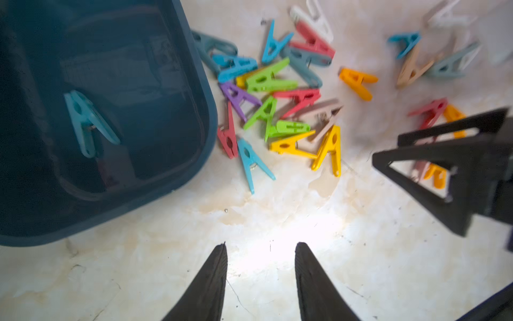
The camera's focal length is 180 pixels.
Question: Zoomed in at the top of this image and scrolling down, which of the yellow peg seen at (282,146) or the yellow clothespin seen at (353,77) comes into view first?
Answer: the yellow clothespin

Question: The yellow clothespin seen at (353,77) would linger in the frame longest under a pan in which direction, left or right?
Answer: right

